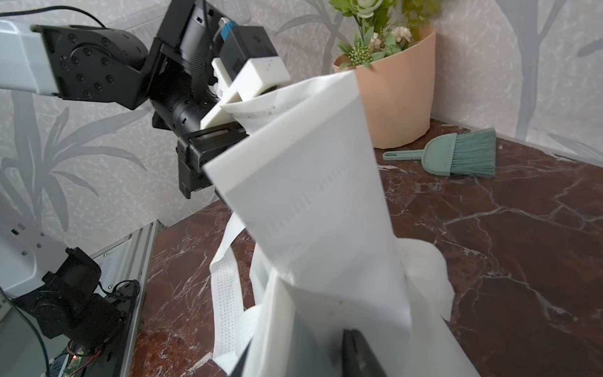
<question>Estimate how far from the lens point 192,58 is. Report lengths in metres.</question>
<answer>approximately 0.254 m</answer>
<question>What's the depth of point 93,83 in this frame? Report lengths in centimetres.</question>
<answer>approximately 24.2 cm</answer>
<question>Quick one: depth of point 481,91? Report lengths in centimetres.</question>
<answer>approximately 51.2 cm</answer>
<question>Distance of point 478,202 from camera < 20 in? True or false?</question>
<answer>true</answer>
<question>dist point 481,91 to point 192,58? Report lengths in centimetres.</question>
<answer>approximately 53.1 cm</answer>
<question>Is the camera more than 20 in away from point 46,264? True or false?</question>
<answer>false</answer>
